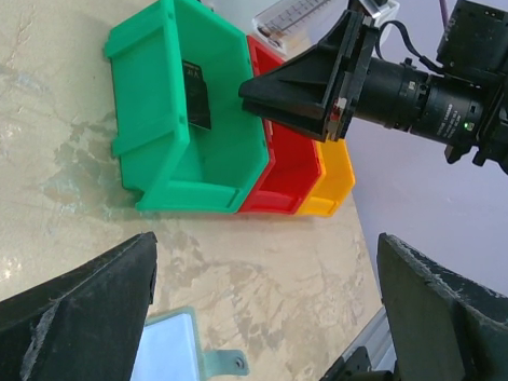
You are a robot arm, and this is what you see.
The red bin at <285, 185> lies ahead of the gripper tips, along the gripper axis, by 25.5 centimeters.
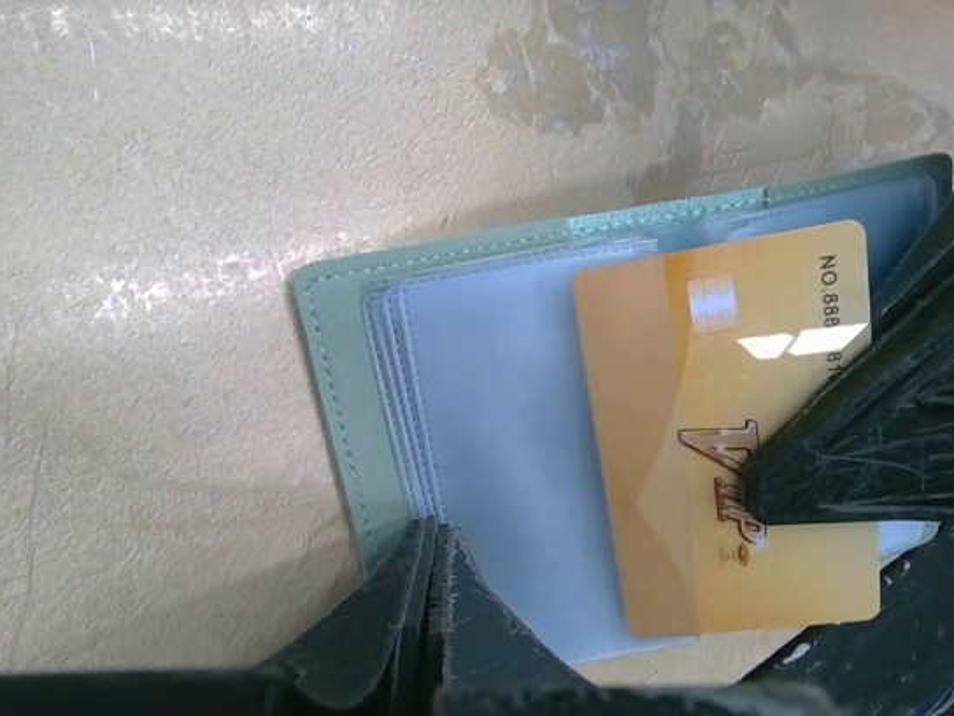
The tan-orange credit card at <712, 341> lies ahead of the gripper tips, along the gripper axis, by 2.2 centimeters.
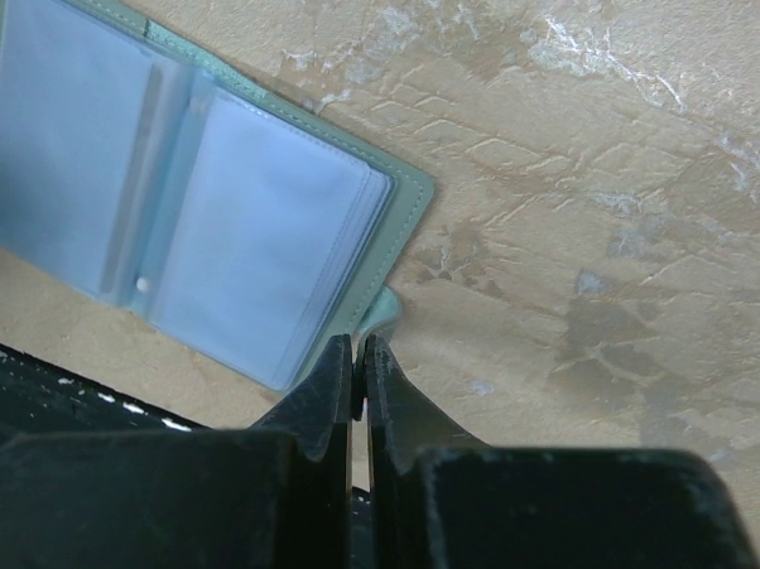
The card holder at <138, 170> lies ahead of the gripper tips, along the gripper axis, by 6.0 centimeters.
